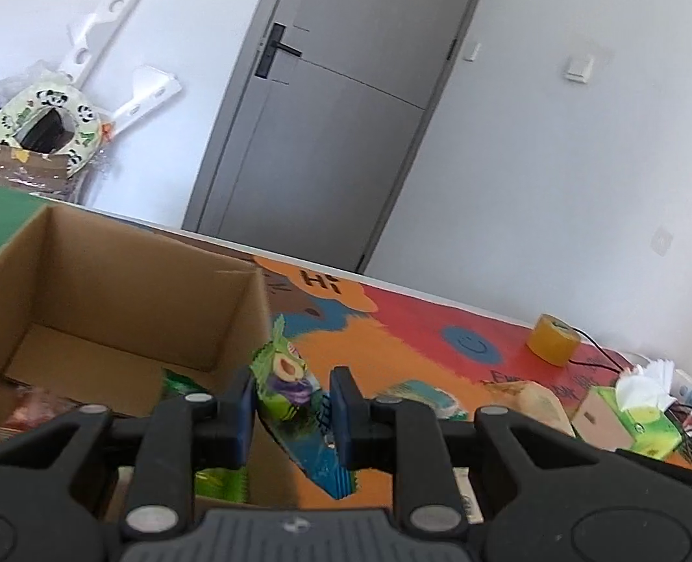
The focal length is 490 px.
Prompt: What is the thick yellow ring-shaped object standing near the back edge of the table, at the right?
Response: A roll of tape

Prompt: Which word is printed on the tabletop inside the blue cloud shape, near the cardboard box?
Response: The word "Hi" is printed there, but the cloud shape is orange, not blue.

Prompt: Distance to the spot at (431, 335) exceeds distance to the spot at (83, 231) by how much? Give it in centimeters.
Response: 32.6 cm more distance.

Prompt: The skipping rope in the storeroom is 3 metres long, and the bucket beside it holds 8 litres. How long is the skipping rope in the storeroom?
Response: The skipping rope is 3 metres long.

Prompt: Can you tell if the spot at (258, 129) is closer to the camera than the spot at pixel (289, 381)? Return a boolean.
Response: False

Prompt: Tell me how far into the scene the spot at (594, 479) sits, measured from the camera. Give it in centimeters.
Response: I'd say 6.7 cm.

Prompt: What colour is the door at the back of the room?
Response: The door is grey.

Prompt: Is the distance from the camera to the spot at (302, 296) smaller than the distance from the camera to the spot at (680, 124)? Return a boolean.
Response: True

